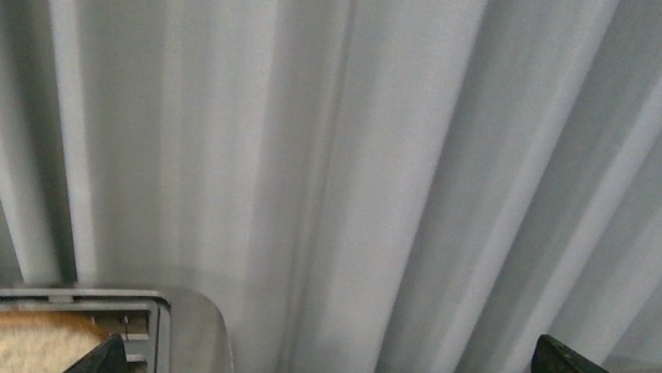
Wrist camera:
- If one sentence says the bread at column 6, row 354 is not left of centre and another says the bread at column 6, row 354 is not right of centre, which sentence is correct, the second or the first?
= the second
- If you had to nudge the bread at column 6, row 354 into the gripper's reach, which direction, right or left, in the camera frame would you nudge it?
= right
